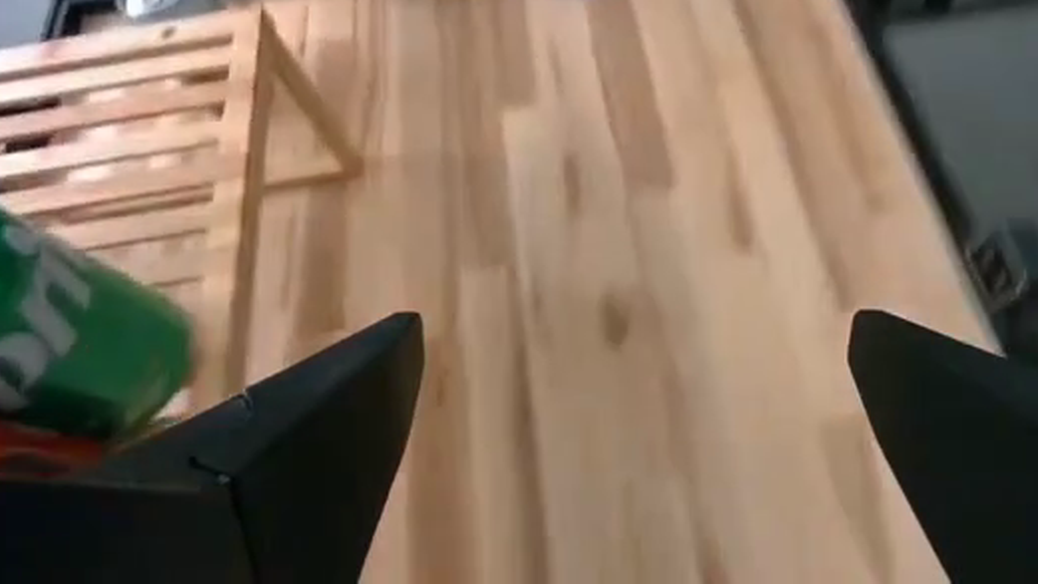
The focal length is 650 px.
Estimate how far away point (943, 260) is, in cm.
46.2
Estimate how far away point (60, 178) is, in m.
0.39
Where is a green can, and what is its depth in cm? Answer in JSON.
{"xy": [68, 343], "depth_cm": 22.2}
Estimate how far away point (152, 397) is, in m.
0.27
